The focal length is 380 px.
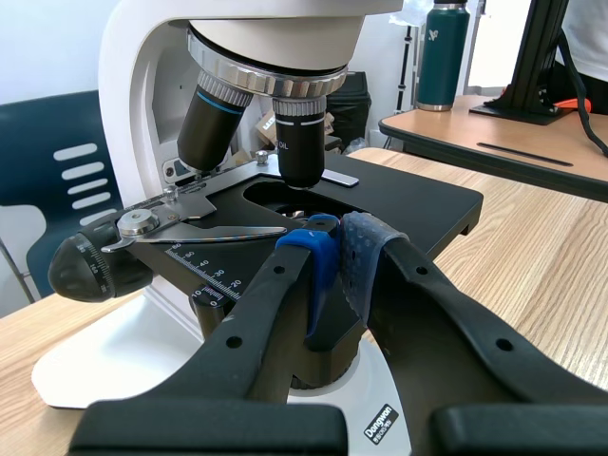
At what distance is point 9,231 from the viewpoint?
3.273 feet

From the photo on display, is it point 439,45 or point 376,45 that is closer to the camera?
point 439,45

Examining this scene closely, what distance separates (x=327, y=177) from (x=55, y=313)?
341 millimetres

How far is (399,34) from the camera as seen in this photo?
221.2cm

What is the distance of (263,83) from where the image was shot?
0.14 m

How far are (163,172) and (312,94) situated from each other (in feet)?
0.39

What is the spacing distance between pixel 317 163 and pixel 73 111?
1103 millimetres

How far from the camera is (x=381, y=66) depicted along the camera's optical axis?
226.9 centimetres

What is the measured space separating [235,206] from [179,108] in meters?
0.11

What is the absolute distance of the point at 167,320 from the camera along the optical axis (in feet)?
0.91

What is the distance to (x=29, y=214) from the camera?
1.02 meters

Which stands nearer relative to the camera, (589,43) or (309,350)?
(309,350)

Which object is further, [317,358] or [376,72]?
[376,72]

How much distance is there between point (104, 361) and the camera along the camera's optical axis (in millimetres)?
263

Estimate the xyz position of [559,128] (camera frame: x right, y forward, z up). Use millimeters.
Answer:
(556, 815, 234)

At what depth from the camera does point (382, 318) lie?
105mm

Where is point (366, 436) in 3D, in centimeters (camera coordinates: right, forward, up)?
(3.3, 20.9, -11.4)

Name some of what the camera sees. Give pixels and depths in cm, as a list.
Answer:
- stage (400, 196): 19.3 cm
- objective lens (301, 143): 16.1 cm
- green bottle (442, 43): 90.0 cm
